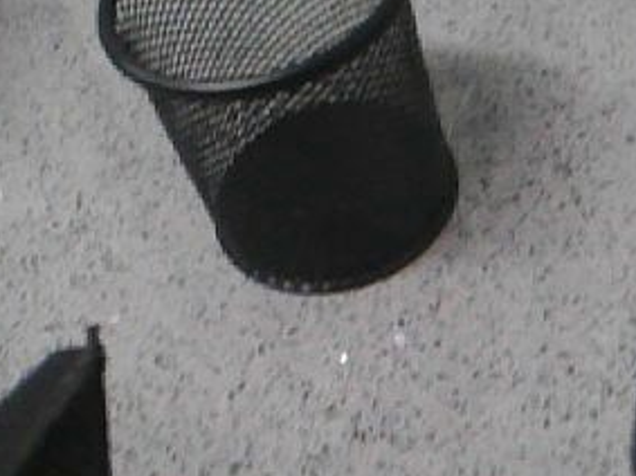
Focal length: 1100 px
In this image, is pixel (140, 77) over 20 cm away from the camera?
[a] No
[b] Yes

b

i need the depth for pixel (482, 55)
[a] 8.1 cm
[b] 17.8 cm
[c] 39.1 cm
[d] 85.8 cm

c

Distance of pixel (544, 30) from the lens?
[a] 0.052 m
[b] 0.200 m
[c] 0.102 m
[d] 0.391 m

d

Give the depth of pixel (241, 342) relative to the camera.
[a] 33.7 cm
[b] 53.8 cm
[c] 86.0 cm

a

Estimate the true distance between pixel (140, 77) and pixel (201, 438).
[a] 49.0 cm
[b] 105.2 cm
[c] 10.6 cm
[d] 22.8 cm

c

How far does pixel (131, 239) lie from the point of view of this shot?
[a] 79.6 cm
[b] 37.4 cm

b

